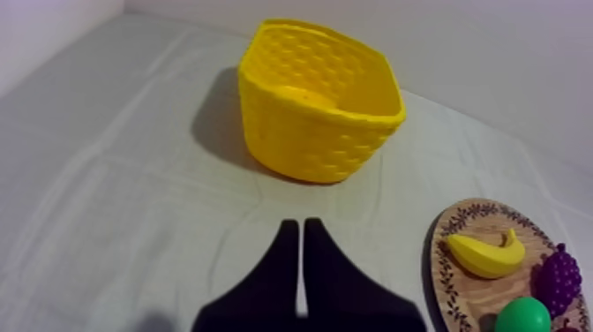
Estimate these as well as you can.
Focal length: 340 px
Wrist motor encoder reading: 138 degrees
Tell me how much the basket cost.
I can't tell from the photo what the basket cost.
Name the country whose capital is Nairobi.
Nairobi is the capital of Kenya.
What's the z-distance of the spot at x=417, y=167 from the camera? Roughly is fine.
About 51 cm from the camera.
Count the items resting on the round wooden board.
There are three items on the round wooden board.
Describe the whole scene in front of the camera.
A yellow basket with a woven texture stands on a surface covered with a pale cloth. To the right is a round wooden board with a dark leafy border, holding a banana, a bunch of purple grapes and a rounded green item. The dark tips of a gripper point in from the bottom edge.
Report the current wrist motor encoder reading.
138 degrees
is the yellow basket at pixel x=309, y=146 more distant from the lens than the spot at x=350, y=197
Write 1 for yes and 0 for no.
0
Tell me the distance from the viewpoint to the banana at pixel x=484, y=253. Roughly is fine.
Looks like 35 cm.
